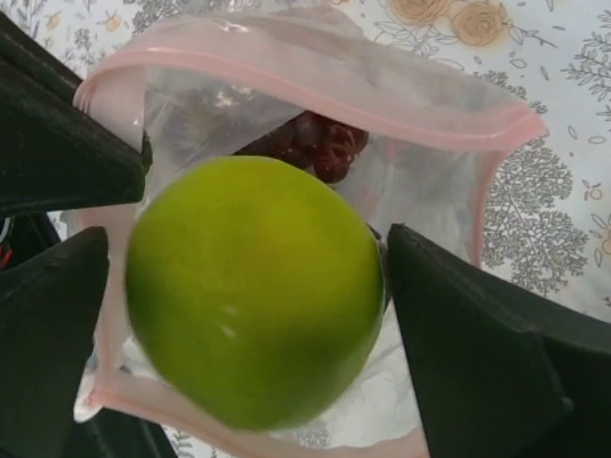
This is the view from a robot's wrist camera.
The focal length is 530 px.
Prompt: How much is the width of the green round fruit @ (254, 290)?
Response: Looks like 0.067 metres.

Prompt: depth of the green round fruit @ (254, 290)
Response: That's 0.116 metres.

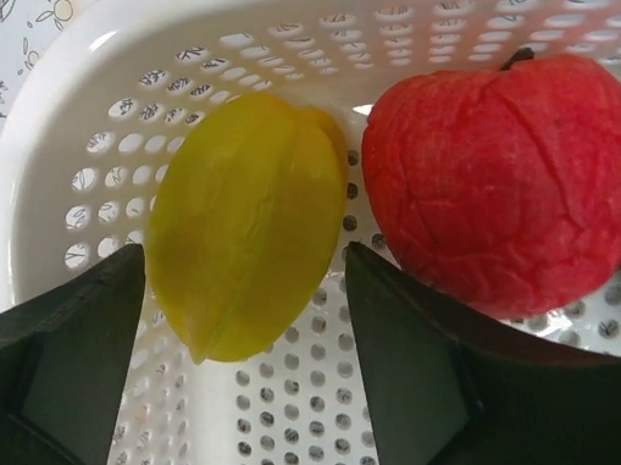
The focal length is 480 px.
Prompt: How much is the width of the yellow star fruit @ (243, 212)?
Response: Looks like 0.056 metres.

Prompt: depth of the white basket @ (225, 5)
Response: That's 0.092 metres.

